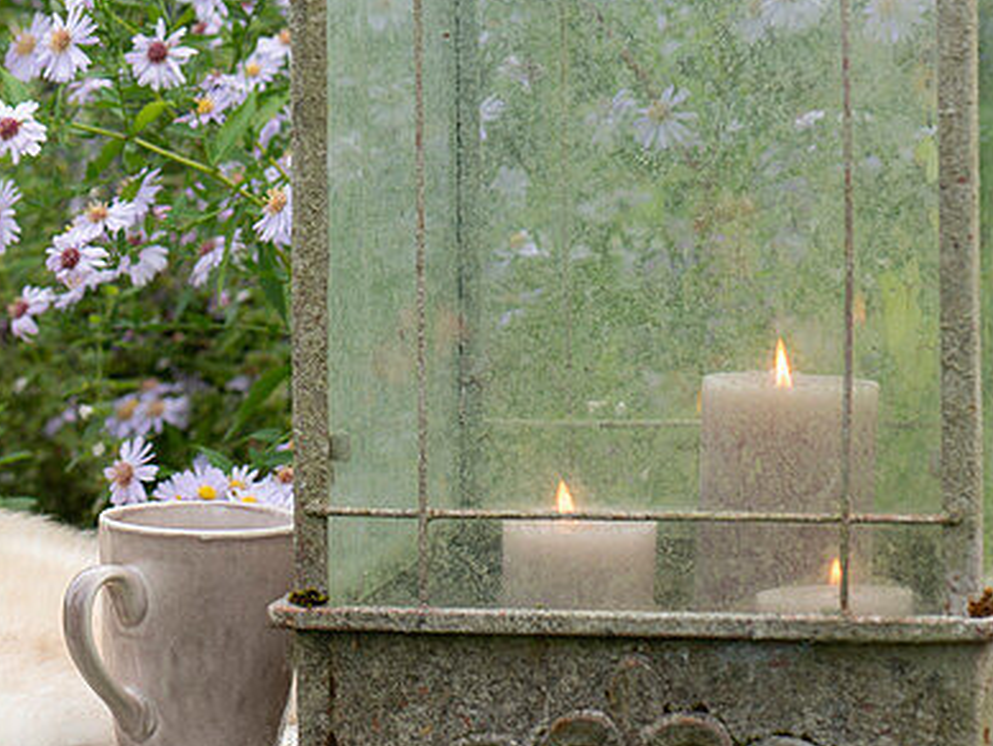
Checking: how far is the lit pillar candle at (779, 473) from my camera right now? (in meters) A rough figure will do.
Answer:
1.40 meters
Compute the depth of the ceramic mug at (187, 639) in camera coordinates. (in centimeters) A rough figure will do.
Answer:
151 centimeters
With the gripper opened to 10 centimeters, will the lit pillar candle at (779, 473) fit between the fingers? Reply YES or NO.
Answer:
YES
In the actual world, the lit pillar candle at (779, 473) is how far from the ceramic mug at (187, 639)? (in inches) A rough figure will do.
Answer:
10 inches
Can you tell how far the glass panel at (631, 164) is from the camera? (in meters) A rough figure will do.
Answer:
1.43 meters
